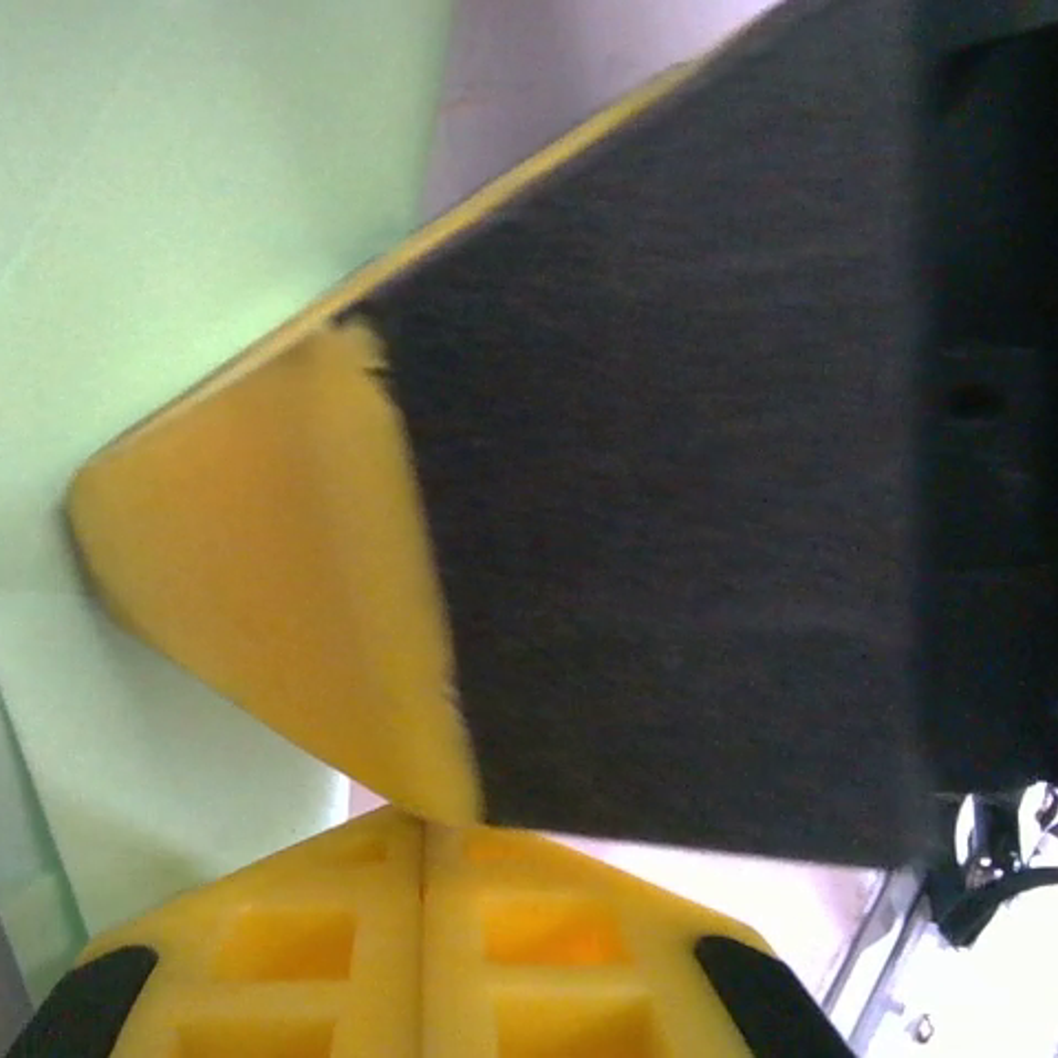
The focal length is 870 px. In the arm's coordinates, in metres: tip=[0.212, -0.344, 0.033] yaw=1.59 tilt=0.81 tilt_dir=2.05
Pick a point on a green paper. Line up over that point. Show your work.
Green paper: at (16, 219)
Going straight down, the gripper lands at: (332, 803)
Offset right in the picture ≈ -0.034 m
Offset up in the picture ≈ 0.064 m
Picture right, in the arm's axes = (cos(yaw), sin(yaw)) = (cos(1.59), sin(1.59)) = (-0.019, 1.000)
Picture up, in the arm's axes = (-sin(yaw), cos(yaw)) = (-1.000, -0.019)
Move = offset right × picture right + offset up × picture up = -0.034 × (-0.019, 1.000) + 0.064 × (-1.000, -0.019) = (-0.063, -0.035) m
Goal = tip + move = (0.212, -0.344) + (-0.063, -0.035) = (0.149, -0.379) m
Length of the move = √((-0.063)² + (-0.035)²) = 0.072 m
Lined up before moving (within 0.02 m)? 0.072 ≥ 0.02, so no
